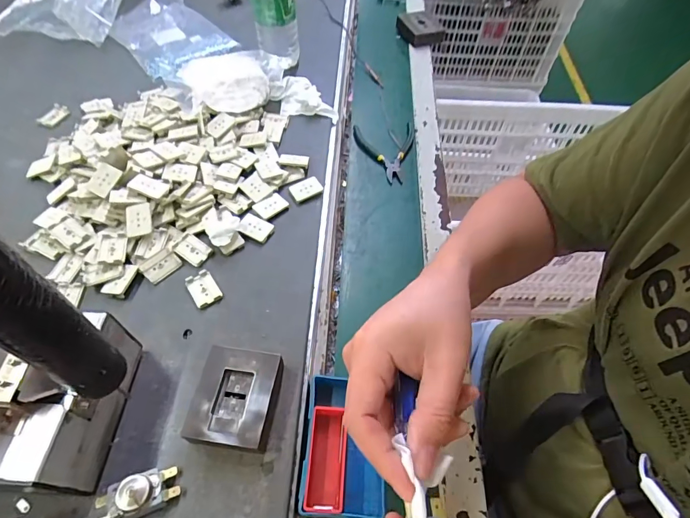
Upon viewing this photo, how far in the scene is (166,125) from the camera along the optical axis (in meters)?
0.542

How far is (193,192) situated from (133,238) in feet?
0.281

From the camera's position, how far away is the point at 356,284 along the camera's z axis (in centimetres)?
49.6

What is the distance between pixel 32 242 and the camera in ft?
1.492

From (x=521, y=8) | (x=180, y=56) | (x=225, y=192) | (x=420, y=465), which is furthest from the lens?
(x=521, y=8)

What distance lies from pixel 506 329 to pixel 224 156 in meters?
0.434

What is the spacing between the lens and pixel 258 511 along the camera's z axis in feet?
1.066

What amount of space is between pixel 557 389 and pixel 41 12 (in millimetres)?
899

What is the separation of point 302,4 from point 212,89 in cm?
36.2

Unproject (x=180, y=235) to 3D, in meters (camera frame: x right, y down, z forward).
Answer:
(-0.184, -0.026, 0.462)

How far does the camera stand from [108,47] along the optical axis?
653mm

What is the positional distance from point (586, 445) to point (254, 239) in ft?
1.230

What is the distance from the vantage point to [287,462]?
34.6 centimetres

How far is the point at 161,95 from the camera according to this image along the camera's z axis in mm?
588

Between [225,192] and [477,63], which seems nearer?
[225,192]

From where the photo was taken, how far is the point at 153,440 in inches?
14.06

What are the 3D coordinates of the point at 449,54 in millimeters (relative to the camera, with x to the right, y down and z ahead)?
(369, -723, 1456)

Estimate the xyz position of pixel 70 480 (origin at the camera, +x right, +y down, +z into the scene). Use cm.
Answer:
(-19.9, 16.1, 30.0)

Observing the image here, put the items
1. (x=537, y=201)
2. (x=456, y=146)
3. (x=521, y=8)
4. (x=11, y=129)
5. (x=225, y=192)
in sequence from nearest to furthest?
(x=537, y=201) < (x=225, y=192) < (x=11, y=129) < (x=456, y=146) < (x=521, y=8)

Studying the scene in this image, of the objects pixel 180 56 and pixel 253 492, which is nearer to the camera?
pixel 253 492

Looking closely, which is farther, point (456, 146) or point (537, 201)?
point (456, 146)

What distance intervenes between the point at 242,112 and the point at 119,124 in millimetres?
161

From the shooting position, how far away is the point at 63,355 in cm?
22.6
